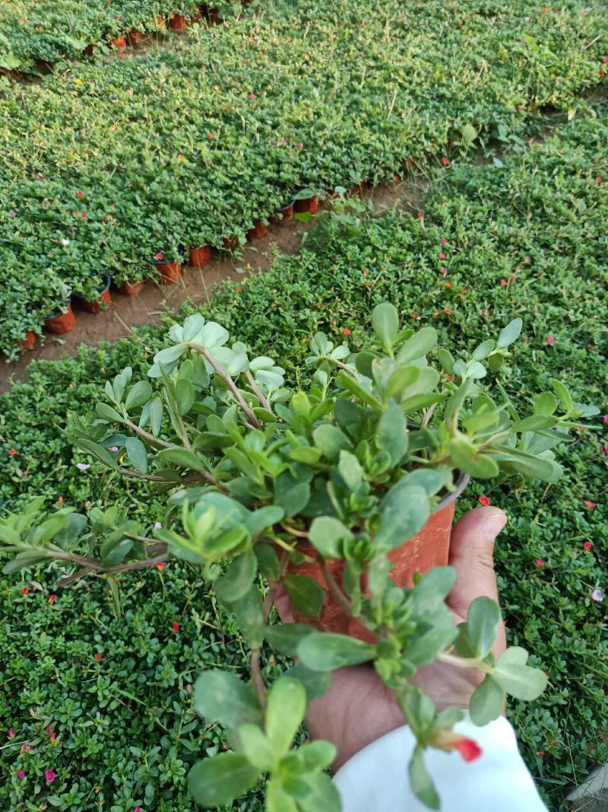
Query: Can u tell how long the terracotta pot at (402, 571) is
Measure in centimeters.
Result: 11.2 centimeters
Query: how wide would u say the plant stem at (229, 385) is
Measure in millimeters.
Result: 4 millimeters
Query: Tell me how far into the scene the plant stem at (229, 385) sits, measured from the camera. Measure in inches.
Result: 16.2 inches
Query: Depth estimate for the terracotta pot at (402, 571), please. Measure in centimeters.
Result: 40.1 centimeters
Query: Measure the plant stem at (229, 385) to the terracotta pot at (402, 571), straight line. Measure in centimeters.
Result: 12.8 centimeters
